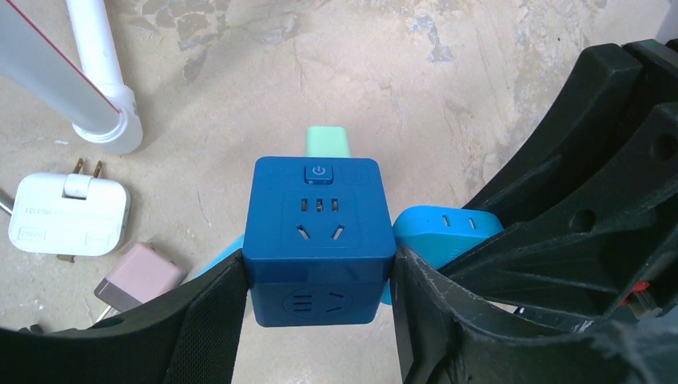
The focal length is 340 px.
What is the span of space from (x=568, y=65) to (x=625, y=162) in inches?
14.79

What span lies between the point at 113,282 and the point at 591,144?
0.288m

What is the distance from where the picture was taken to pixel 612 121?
0.127 metres

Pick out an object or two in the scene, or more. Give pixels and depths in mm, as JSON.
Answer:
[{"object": "pink adapter", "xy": [140, 278], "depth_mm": 240}, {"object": "white adapter", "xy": [68, 214], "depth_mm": 239}, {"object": "dark blue cube socket", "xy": [317, 225], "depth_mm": 137}]

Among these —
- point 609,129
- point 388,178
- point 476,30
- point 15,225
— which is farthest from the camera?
point 476,30

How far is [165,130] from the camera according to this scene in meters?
0.282

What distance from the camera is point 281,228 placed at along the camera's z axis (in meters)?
0.135

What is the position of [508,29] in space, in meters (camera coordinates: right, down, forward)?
(0.189, -0.190, 0.390)

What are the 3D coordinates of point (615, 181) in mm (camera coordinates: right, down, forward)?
(89, -5, 111)

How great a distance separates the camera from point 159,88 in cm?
28.5

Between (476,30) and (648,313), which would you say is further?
(476,30)

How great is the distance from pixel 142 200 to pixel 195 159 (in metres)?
0.051

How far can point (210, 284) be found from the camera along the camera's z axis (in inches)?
3.97

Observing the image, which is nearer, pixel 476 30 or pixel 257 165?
pixel 257 165

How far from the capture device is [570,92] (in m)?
0.133

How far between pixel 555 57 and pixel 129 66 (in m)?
0.449

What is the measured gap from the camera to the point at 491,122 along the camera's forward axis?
0.366 meters

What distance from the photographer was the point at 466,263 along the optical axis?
0.153 m
